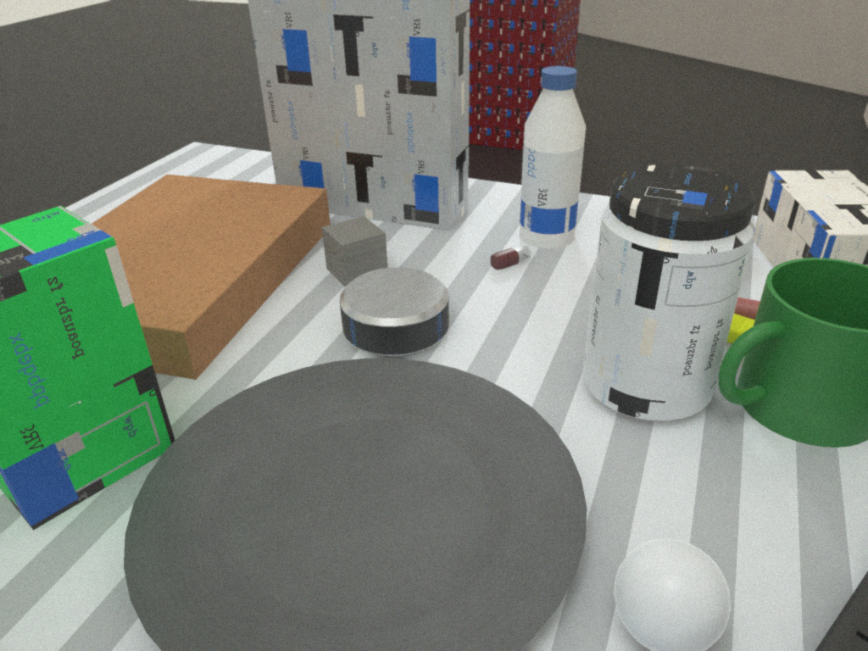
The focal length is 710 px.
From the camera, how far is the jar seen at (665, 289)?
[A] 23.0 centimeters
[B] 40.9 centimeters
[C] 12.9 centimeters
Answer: [B] 40.9 centimeters
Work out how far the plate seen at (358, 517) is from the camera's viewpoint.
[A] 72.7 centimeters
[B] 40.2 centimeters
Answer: [B] 40.2 centimeters
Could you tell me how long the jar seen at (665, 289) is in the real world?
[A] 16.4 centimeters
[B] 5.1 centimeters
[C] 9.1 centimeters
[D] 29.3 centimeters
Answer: [A] 16.4 centimeters
